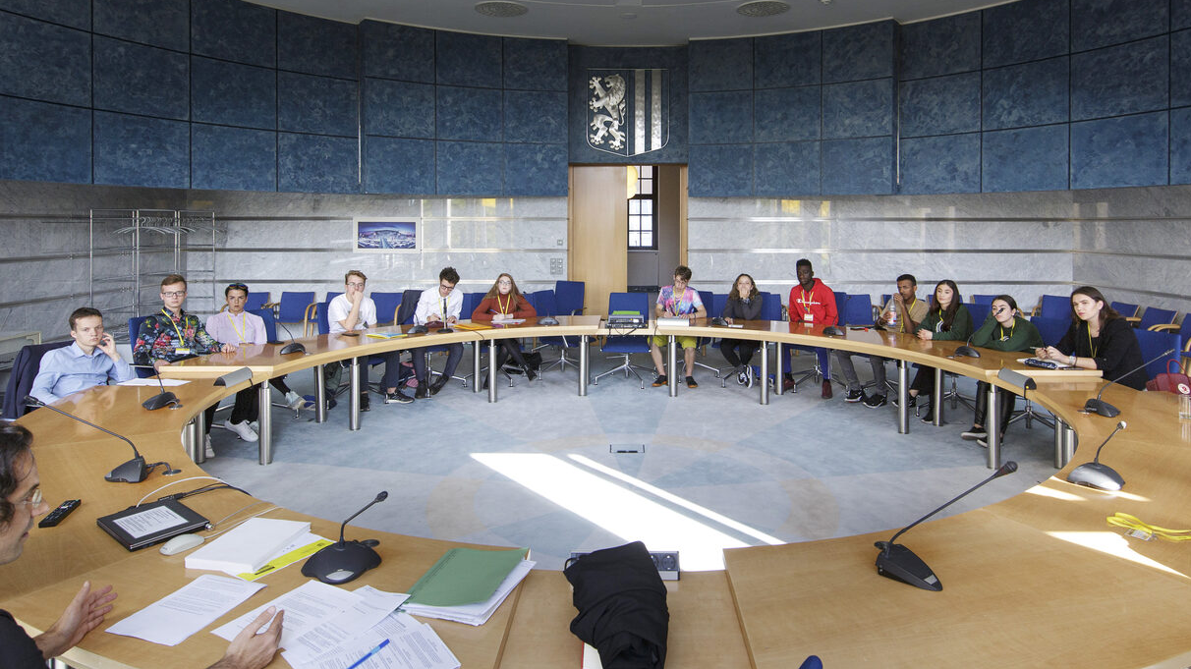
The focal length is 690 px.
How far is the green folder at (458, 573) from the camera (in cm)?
191.3
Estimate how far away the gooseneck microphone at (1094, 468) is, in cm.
262.7
